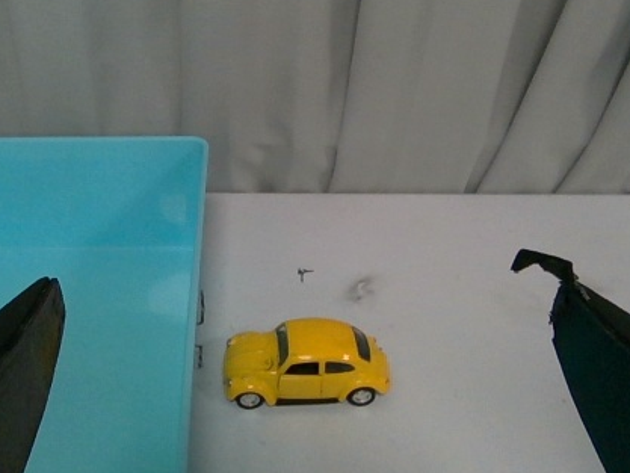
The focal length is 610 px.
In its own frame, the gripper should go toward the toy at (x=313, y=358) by 35 millimeters to the right and 219 millimeters down.
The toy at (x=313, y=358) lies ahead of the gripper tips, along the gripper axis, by 176 millimeters.
